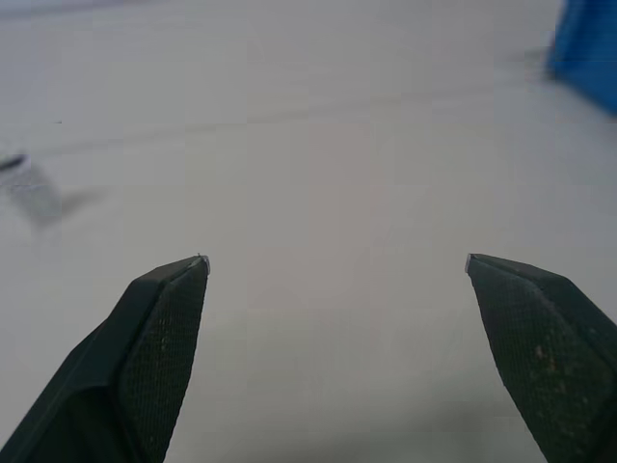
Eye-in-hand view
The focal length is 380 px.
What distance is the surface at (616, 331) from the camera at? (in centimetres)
6.2
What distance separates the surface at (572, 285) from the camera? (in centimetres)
7.3
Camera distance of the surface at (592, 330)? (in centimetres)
6.3
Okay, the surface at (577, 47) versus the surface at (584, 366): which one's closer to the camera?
surface at (584, 366)
